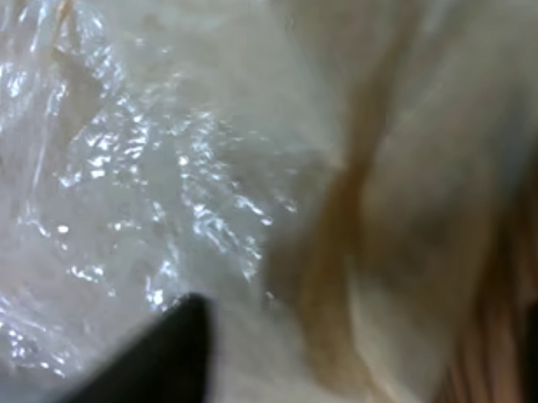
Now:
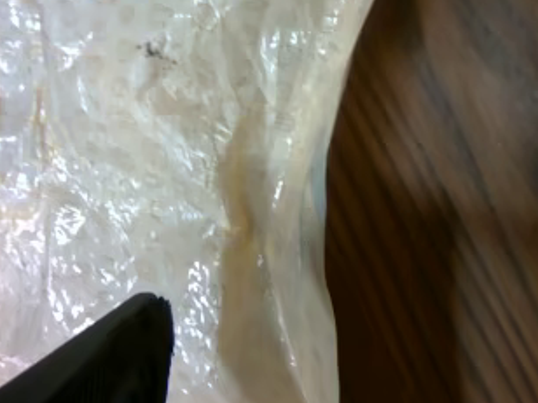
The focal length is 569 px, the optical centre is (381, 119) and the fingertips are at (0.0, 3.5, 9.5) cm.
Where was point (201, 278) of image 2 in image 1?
[283, 214]
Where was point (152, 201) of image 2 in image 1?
[232, 112]
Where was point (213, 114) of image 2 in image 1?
[361, 29]
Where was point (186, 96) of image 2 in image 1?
[336, 0]
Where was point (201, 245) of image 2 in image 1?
[294, 178]
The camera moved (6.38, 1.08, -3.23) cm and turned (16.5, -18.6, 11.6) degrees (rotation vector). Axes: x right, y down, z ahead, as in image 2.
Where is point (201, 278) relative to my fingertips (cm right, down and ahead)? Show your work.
Same point in image 1: (283, 214)
Lens distortion: small
Without the rotation = (283, 214) rotated by (-16.5, 18.6, -11.6) degrees = (511, 398)
Parallax in x = 511 - 201 = 310 px
Pixels from centre = 511 - 381 = 130 px
Depth = (focal length * move right - pixels from centre * move ahead) / parallax = (569 * 6.38 - 130 * (-3.23)) / 310 = (3630.22 - (-419.9)) / 310 = 4050.12 / 310 = 13.1 cm
Right of the camera = (x - centre x) * depth / focal length = (201 - 381) * 13.1 / 569 = -4.1 cm
Down from the camera = (y - centre y) * depth / focal length = (278 - 119) * 13.1 / 569 = 3.7 cm
Offset = (right, down, depth) - fingertips = (-4.1, 3.7, 13.1) - (0.0, 3.5, 9.5) = (-4.1, 0.2, 3.6) cm
Would closing now pinch that exact spot? no
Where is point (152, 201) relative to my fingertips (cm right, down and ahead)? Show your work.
Same point in image 1: (232, 112)
Lens distortion: small
Without the rotation = (232, 112) rotated by (-16.5, 18.6, -11.6) degrees = (436, 290)
Parallax in x = 436 - 152 = 284 px
Pixels from centre = 436 - 381 = 55 px
Depth = (focal length * move right - pixels from centre * move ahead) / parallax = (569 * 6.38 - 55 * (-3.23)) / 284 = (3630.22 - (-177.65)) / 284 = 3807.87 / 284 = 13.4 cm
Right of the camera = (x - centre x) * depth / focal length = (152 - 381) * 13.4 / 569 = -5.4 cm
Down from the camera = (y - centre y) * depth / focal length = (201 - 119) * 13.4 / 569 = 1.9 cm
Offset = (right, down, depth) - fingertips = (-5.4, 1.9, 13.4) - (0.0, 3.5, 9.5) = (-5.4, -1.6, 3.9) cm
Would closing now pinch that exact spot? no
